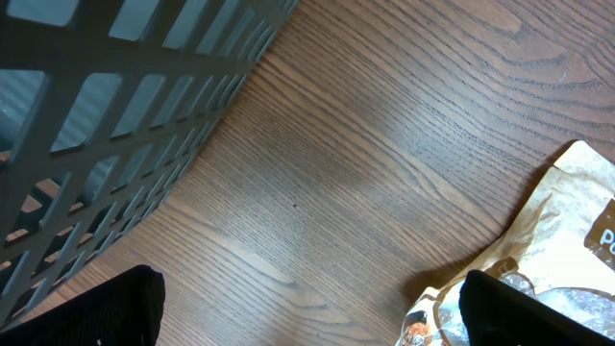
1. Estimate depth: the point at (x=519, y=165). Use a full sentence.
The point at (x=519, y=165) has a depth from the camera of 24.9 centimeters.
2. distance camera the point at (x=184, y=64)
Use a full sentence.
As far as I can tell, the point at (x=184, y=64) is 12.1 centimeters from the camera.
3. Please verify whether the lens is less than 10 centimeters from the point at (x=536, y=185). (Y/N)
N
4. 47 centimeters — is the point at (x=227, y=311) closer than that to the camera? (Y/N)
Y
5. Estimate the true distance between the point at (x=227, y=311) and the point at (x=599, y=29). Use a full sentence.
As the crow flies, the point at (x=227, y=311) to the point at (x=599, y=29) is 39.8 centimeters.
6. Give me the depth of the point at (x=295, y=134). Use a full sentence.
The distance between the lens and the point at (x=295, y=134) is 27.0 centimeters.
